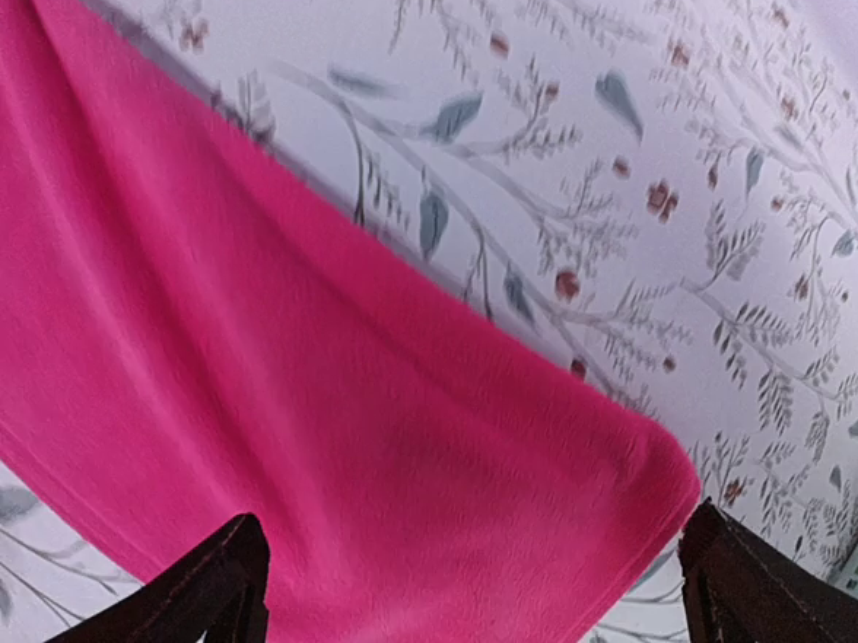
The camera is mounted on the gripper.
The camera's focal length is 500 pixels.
How far should you strafe to line up with the hot pink towel near [219, 352]? In m, please.
My estimate is 0.077 meters to the left.
Along the direction of approach, how far does the hot pink towel near [219, 352] lie ahead of the tips? In m, please.
That'd be 0.054 meters.
In the wrist cam, what up/down offset separates the end effector's pointing axis from the hot pink towel near [219, 352]? In m, please.
Looks like 0.012 meters up.
